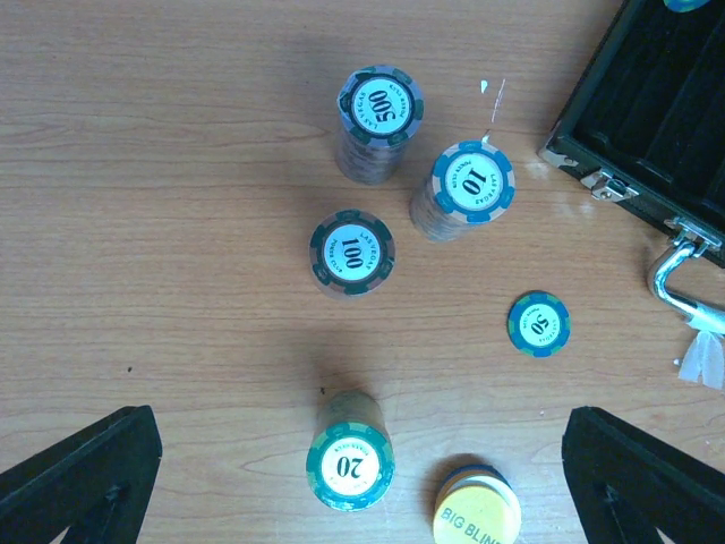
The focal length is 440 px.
### Could you tell me how far apart pixel (655, 146) and pixel (228, 226) really are?
(A) 0.264 m
(B) 0.408 m
(C) 0.631 m
A

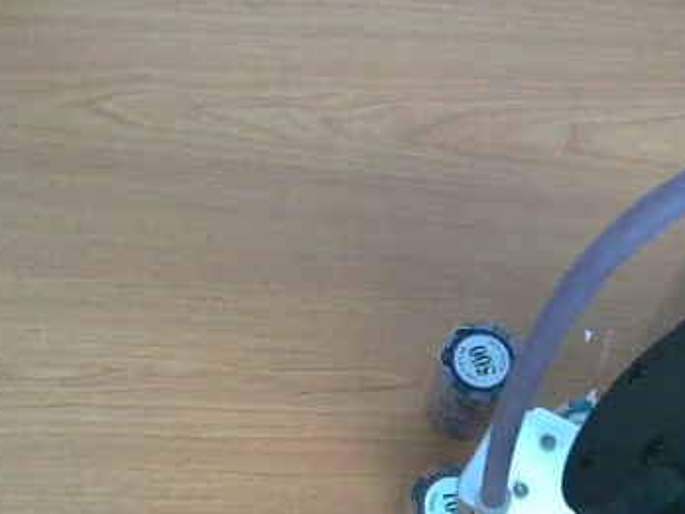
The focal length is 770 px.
### Could you tell me how far apart pixel (357, 123) and pixel (264, 390) really are?
(A) 0.114 m
(B) 0.190 m
(C) 0.068 m
B

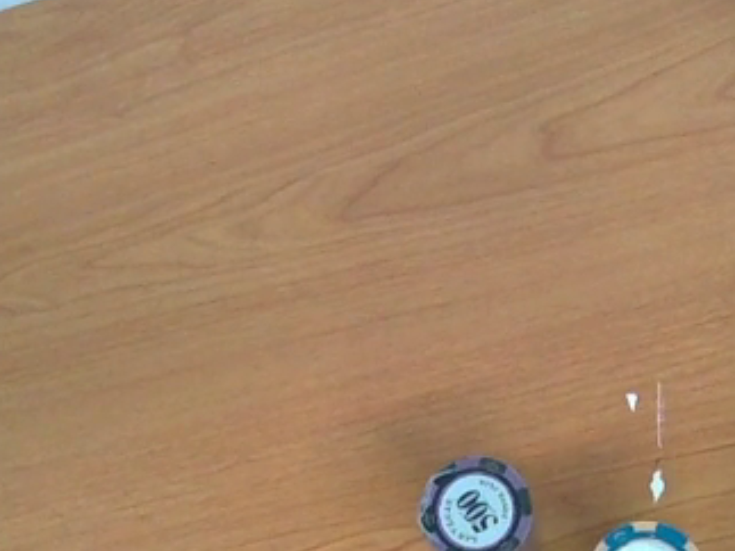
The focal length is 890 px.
### Could you tell me how far apart pixel (240, 190) and pixel (312, 85) really are?
(A) 0.116 m
(B) 0.045 m
(C) 0.072 m
(D) 0.028 m
C

